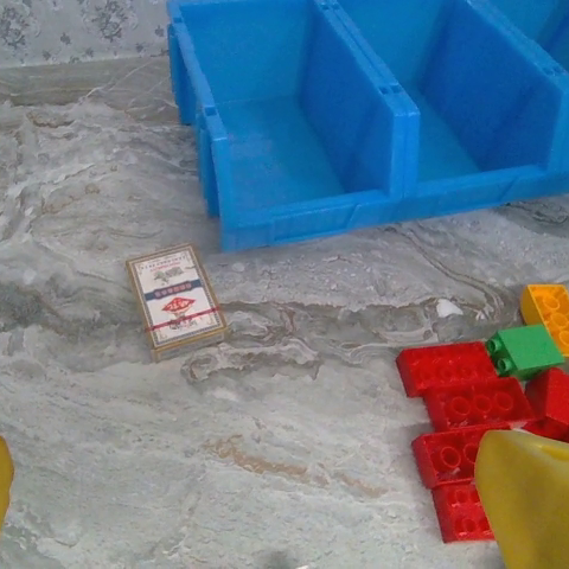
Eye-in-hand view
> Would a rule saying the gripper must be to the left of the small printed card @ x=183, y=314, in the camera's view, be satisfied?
no
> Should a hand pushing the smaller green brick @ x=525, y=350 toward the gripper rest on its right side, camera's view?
yes
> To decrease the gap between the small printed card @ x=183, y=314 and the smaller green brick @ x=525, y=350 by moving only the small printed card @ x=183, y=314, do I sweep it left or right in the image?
right
